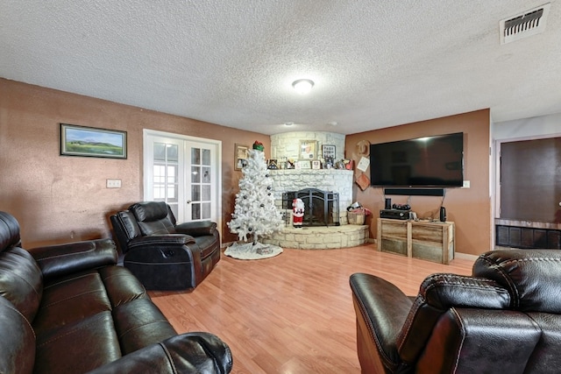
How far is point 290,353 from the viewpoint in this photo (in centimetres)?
165

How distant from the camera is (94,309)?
4.33 feet

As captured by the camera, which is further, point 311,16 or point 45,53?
point 45,53

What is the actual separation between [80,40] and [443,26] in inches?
111

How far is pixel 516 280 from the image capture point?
2.08 feet

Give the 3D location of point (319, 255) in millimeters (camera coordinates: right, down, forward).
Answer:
(660, 1157, 4008)

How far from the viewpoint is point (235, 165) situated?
4.78 meters

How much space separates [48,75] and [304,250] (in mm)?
4151

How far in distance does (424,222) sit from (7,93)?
5657mm

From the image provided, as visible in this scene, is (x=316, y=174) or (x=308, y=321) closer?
(x=308, y=321)

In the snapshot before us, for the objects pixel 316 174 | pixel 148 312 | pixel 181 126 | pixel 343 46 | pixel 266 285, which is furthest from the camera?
pixel 316 174

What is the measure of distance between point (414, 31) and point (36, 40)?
117 inches

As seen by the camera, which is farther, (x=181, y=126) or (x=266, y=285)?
(x=181, y=126)

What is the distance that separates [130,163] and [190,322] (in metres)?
2.53

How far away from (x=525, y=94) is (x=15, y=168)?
243 inches

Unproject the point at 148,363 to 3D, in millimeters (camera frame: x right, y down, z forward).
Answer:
(-352, 469, 631)

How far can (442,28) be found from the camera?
1773 mm

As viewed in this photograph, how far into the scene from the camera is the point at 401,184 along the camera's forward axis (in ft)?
14.7

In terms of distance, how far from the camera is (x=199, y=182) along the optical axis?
437cm

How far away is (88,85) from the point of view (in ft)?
9.03

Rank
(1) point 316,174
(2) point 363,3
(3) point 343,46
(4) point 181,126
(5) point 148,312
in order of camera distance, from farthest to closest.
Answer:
(1) point 316,174, (4) point 181,126, (3) point 343,46, (2) point 363,3, (5) point 148,312

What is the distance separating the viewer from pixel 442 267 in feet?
11.3

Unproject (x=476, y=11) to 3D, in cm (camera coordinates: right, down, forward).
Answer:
(133, -119, 161)
